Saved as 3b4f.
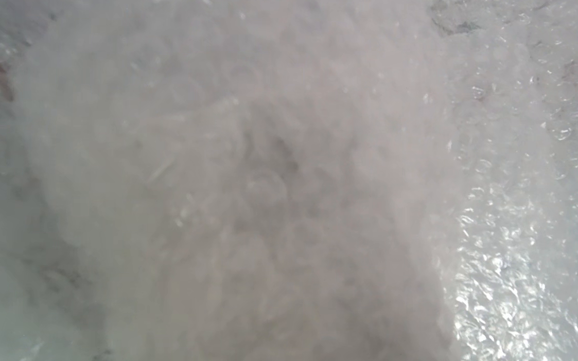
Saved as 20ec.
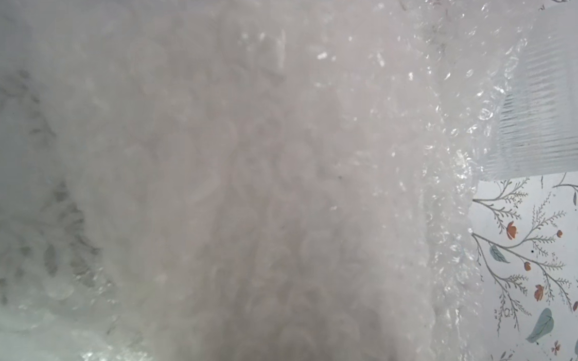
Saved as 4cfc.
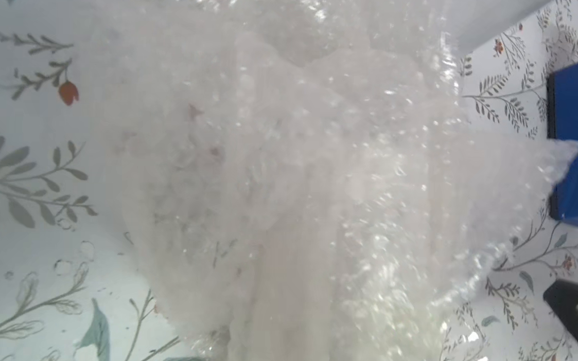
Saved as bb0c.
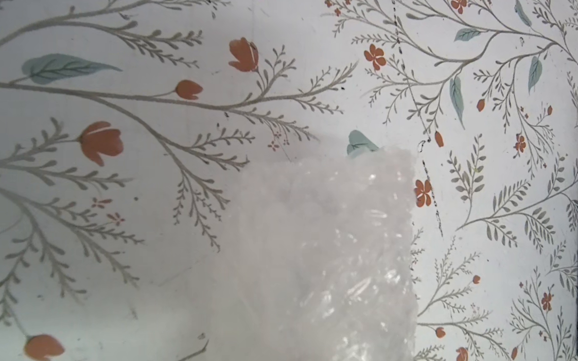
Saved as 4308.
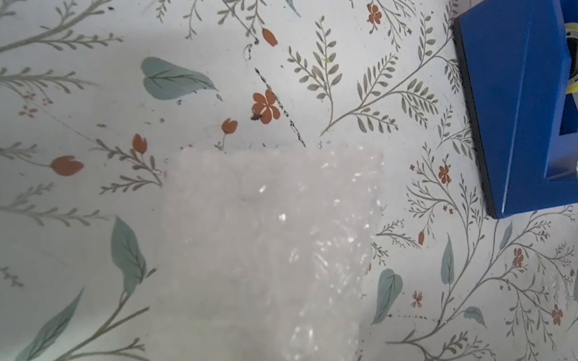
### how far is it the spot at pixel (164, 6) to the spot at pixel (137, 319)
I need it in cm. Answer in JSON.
{"value_cm": 12.6}

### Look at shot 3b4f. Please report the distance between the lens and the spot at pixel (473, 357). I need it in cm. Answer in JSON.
{"value_cm": 14.8}

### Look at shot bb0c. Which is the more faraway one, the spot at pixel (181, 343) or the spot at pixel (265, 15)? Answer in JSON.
{"value": "spot at pixel (265, 15)"}

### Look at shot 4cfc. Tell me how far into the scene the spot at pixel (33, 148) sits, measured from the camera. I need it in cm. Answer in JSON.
{"value_cm": 16.1}

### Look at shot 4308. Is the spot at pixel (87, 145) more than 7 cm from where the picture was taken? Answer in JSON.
{"value": true}

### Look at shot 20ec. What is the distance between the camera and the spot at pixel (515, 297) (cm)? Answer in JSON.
{"value_cm": 22.2}

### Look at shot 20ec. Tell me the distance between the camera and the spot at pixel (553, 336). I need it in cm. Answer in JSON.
{"value_cm": 23.6}

